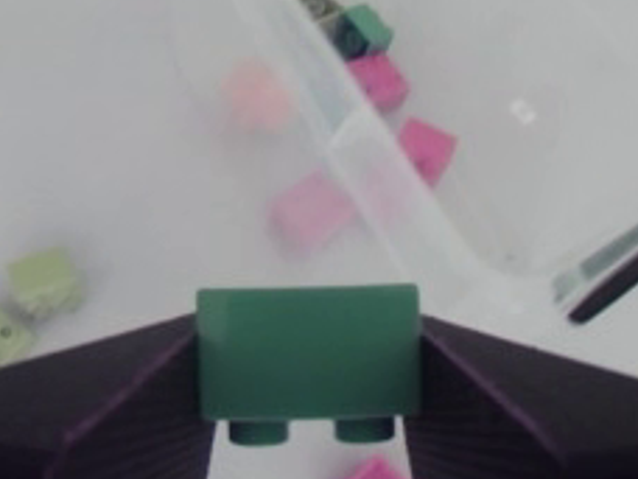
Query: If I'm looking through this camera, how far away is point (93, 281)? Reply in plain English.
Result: Depth: 31.3 cm.
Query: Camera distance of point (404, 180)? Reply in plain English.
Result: That's 16.1 cm.
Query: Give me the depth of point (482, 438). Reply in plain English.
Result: 6.4 cm from the camera.
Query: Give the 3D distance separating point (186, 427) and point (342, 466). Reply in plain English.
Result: Approximately 23.3 cm.
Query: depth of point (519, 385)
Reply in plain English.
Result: Looks like 6.4 cm.
